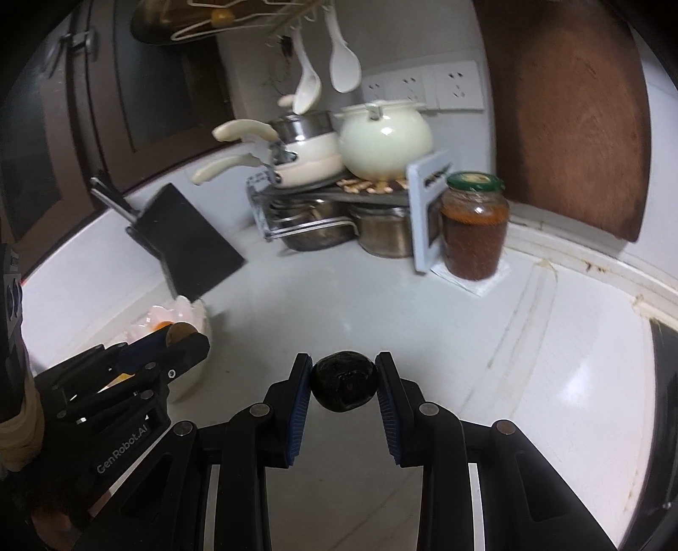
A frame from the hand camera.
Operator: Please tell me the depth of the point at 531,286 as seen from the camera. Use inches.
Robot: about 12 inches
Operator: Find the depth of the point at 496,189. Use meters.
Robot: about 0.27 meters
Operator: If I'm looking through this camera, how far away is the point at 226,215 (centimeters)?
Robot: about 56 centimeters
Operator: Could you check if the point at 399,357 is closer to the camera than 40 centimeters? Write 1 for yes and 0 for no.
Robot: 1
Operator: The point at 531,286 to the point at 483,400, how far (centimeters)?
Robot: about 21 centimeters
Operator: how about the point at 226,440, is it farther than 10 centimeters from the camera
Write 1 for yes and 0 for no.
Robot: 0
